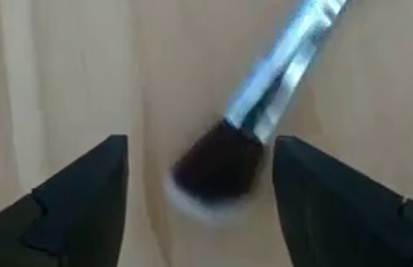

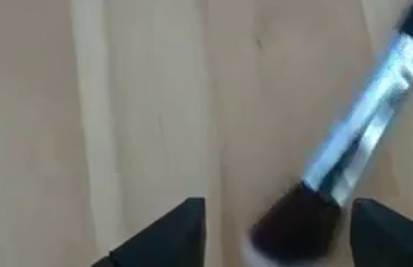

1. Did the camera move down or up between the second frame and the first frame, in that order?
Down
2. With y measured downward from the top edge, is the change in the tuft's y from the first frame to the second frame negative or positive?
Positive
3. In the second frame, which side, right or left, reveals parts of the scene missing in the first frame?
Left
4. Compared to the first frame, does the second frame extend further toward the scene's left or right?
Left
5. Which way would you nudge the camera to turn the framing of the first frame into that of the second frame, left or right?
Left
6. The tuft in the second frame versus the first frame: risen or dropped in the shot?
Dropped
